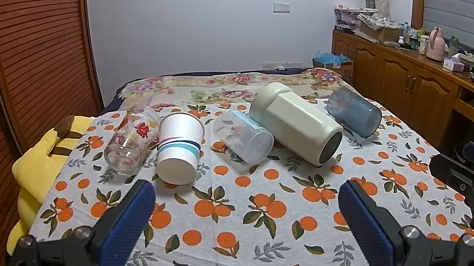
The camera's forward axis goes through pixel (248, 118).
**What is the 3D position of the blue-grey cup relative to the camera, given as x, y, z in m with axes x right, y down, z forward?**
0.198, -0.010, 0.401

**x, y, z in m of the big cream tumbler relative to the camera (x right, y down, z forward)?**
0.068, 0.011, 0.326

